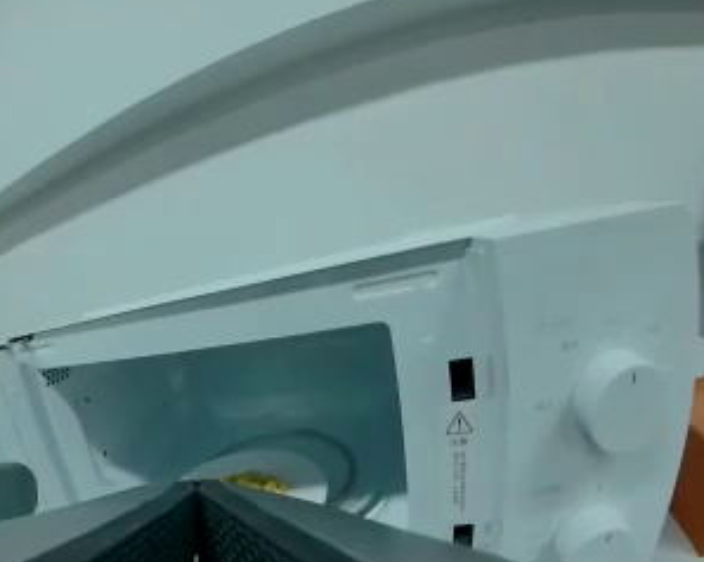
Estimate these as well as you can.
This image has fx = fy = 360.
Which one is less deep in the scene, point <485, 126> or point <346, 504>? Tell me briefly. Point <346, 504>, it seems.
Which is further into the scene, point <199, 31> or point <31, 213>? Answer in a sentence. The farther one is point <31, 213>.
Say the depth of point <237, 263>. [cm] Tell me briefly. Approximately 90.5 cm.
